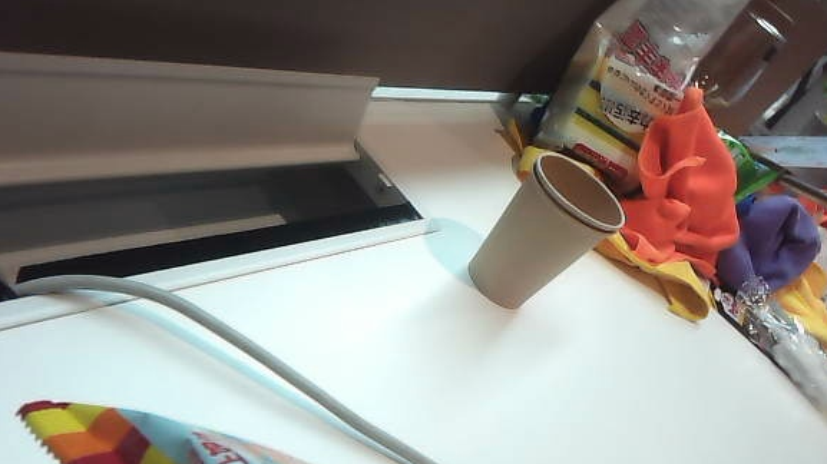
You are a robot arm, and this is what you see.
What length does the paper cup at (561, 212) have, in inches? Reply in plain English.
I'd say 4.6 inches.
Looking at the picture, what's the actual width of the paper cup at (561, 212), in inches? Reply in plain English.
2.3 inches
